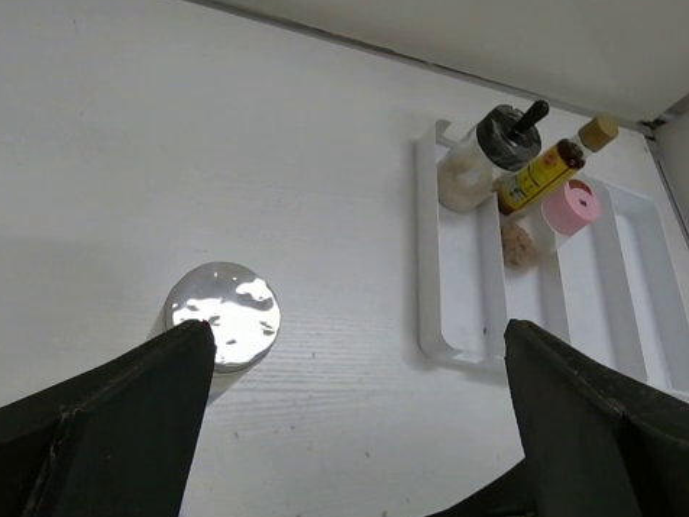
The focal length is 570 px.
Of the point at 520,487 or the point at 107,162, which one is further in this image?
the point at 107,162

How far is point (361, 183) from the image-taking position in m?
0.56

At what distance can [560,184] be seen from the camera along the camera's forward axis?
0.54 metres

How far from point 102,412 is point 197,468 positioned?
0.33 meters

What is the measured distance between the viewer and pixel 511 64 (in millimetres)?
746

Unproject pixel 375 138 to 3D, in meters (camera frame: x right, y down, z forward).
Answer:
(0.034, -0.127, 0.602)

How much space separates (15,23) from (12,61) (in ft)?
0.13

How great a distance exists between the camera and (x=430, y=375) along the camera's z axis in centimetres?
50.2

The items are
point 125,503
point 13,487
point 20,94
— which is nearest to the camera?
point 13,487

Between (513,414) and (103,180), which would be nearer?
(103,180)

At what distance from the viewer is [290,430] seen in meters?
0.43

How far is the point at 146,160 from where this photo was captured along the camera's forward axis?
47.4cm

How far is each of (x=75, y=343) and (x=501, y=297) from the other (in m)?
0.37

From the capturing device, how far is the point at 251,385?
431 millimetres

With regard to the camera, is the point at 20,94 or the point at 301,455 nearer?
the point at 301,455

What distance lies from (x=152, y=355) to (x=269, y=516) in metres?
0.32

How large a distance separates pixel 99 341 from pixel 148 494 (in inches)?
12.60

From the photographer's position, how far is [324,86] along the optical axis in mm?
603

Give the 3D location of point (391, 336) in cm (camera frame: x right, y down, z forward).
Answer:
(4.2, 7.0, 50.3)

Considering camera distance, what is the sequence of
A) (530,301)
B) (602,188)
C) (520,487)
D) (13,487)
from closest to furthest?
1. (13,487)
2. (520,487)
3. (530,301)
4. (602,188)

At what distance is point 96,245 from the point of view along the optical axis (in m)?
0.43

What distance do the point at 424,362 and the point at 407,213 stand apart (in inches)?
6.12

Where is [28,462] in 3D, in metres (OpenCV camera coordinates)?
(-0.039, 0.025, 0.072)
